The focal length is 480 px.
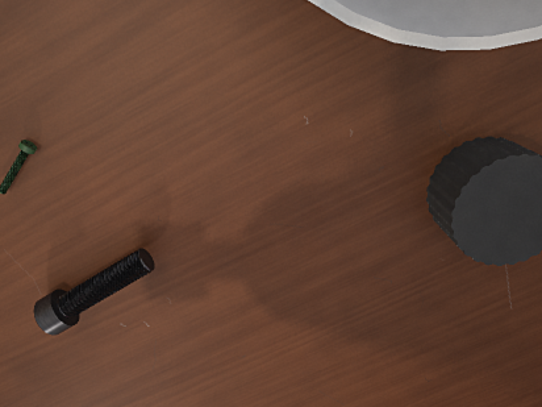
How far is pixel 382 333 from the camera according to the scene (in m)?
0.21

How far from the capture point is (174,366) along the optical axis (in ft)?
0.68

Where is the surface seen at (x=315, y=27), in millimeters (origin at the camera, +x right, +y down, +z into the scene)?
(14, -58, 160)

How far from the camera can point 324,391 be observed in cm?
21.9

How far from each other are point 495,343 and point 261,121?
0.14 m

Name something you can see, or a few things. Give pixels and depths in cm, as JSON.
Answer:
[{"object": "cap", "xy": [499, 200], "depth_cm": 16.3}, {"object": "bolt", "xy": [87, 294], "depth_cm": 17.8}]

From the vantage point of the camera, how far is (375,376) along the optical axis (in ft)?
0.71

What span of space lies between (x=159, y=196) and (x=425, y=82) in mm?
103

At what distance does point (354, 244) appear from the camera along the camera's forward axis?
191 mm

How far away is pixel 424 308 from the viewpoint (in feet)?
0.67

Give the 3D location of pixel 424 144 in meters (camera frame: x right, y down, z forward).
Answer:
(0.056, -0.021, 0.178)

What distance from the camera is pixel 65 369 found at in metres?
0.20

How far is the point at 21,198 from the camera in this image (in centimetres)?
17.5
